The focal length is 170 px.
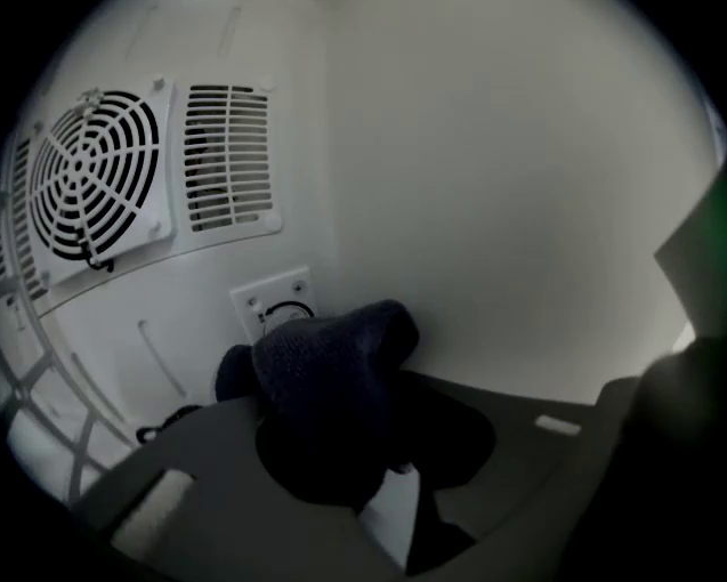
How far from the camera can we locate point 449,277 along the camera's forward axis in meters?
0.075

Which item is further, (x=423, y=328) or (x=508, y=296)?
(x=423, y=328)

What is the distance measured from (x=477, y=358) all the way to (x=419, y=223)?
2.84 inches

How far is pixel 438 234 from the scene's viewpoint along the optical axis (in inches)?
2.85

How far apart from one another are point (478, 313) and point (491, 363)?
2.6cm

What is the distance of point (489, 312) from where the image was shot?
65 millimetres

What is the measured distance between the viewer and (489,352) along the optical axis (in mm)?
68

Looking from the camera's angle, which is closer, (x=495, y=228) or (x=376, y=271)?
(x=495, y=228)

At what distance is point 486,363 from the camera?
7.0cm

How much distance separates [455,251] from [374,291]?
54mm

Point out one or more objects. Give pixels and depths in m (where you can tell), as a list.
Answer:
- dark cloth (328, 374)
- white back wall (511, 170): 0.043 m
- small switch plate (274, 298): 0.104 m

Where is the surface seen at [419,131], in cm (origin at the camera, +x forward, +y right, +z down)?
(6.1, 2.6, -7.4)

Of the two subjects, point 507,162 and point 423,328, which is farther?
point 423,328

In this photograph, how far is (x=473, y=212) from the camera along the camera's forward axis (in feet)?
0.195

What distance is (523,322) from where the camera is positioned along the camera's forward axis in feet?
0.182

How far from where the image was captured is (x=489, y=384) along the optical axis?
7.0 cm

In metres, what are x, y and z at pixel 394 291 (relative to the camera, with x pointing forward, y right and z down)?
(0.098, 0.018, 0.000)

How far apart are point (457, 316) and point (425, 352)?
0.099ft
